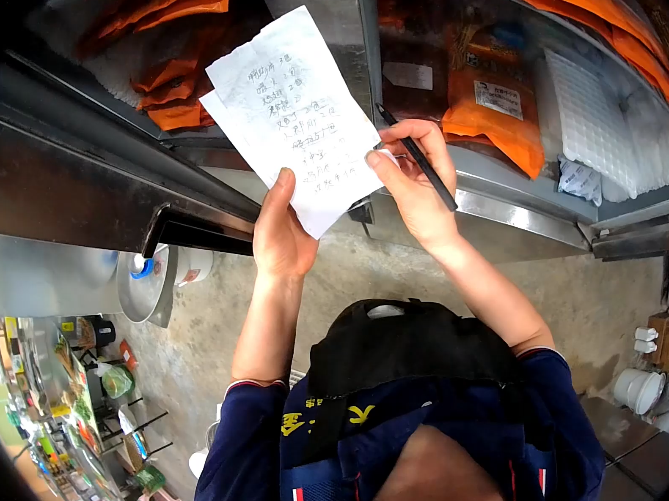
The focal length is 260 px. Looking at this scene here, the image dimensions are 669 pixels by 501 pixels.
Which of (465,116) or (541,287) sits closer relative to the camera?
(465,116)

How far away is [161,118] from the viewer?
1.530 feet

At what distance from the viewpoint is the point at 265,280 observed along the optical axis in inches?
9.99

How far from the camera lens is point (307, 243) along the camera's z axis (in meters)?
0.27

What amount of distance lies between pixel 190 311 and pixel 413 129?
1810mm

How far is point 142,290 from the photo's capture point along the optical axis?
1.15 m

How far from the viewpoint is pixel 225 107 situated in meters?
0.19

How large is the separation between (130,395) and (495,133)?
311.1cm

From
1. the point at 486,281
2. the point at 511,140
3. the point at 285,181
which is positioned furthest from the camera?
the point at 511,140

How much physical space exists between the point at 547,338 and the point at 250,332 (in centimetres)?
36.6

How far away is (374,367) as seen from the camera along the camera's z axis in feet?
0.74

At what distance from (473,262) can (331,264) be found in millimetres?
1175

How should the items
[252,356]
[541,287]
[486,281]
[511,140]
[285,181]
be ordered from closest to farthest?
[285,181] → [486,281] → [252,356] → [511,140] → [541,287]

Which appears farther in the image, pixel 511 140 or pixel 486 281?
pixel 511 140

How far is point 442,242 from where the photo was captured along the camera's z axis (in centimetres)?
23.2

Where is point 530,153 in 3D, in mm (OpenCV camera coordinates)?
(349, -177, 344)

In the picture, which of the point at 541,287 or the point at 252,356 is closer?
the point at 252,356

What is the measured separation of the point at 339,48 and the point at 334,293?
1285mm

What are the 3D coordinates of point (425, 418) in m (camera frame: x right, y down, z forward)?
(0.070, 0.134, 0.167)

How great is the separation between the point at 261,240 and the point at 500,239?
1.37 meters

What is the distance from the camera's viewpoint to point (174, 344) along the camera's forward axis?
163.8 centimetres

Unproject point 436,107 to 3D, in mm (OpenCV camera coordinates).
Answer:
(185, -268, 403)

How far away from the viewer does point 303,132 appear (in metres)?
0.22
